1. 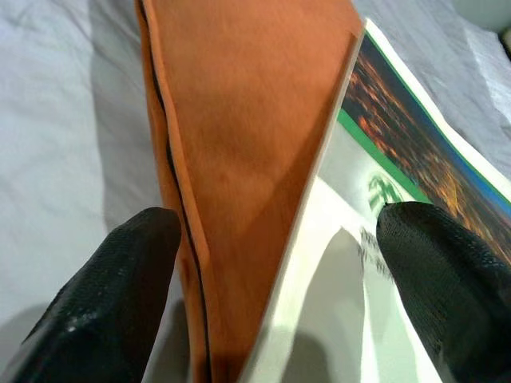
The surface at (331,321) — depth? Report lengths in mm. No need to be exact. 97 mm
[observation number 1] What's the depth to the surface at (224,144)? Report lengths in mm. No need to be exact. 141 mm
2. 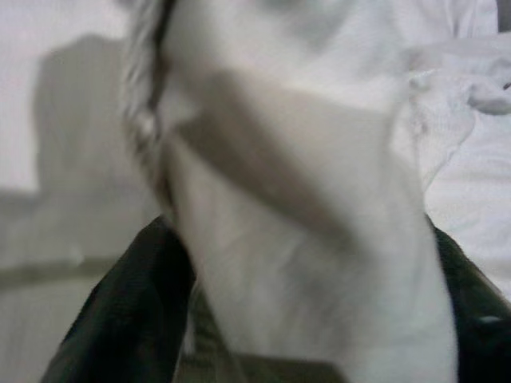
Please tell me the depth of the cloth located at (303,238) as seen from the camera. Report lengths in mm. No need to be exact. 61 mm
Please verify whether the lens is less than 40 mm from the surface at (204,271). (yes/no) No
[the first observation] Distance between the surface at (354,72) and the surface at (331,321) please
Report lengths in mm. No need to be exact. 129 mm
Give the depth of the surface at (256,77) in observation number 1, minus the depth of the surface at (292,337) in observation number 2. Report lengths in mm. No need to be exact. 100 mm
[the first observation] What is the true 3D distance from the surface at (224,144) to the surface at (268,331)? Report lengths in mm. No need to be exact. 81 mm
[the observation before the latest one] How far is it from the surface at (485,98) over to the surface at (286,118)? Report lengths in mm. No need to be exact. 715 mm
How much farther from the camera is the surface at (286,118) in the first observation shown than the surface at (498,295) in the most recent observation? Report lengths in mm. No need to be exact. 89 mm
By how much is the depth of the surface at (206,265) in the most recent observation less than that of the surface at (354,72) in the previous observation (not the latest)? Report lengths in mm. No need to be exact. 104 mm
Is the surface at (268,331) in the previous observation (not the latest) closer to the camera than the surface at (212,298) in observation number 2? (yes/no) No
